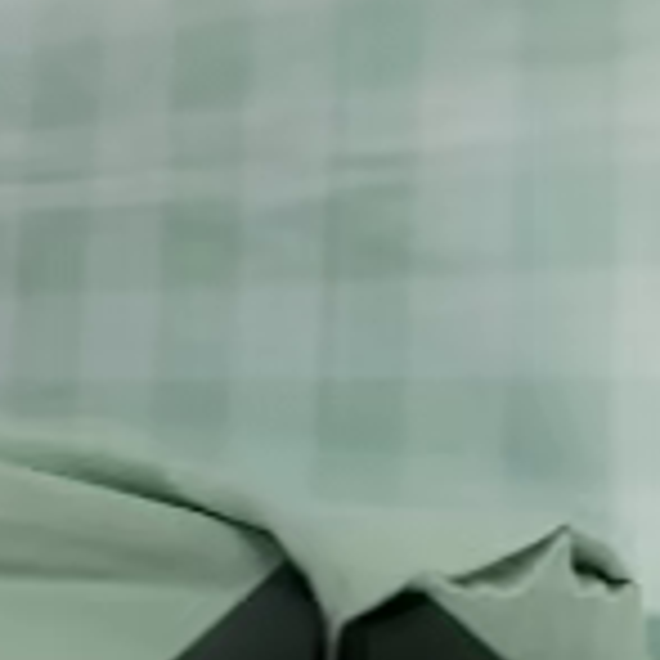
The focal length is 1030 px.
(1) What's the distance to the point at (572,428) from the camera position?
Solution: It's about 0.386 m away.
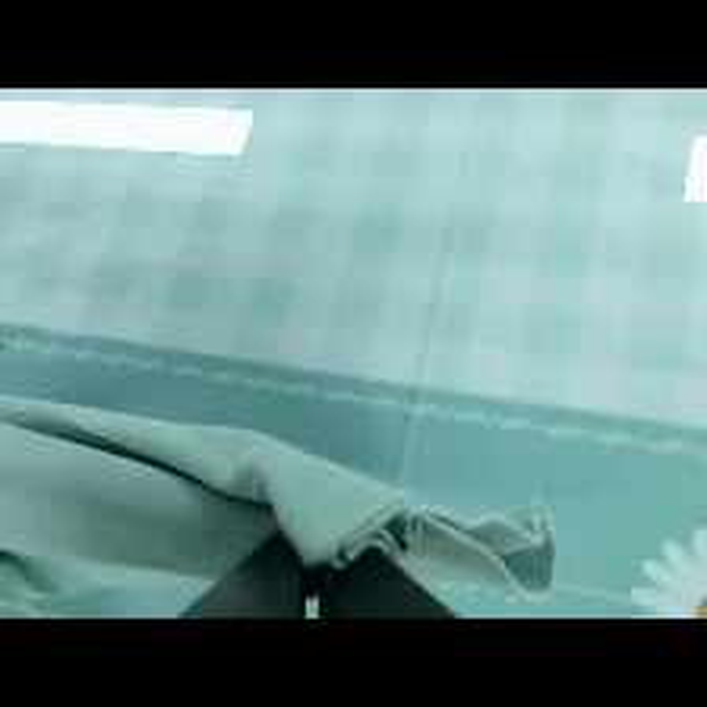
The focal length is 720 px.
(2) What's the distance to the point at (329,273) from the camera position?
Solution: It's about 0.641 m away.
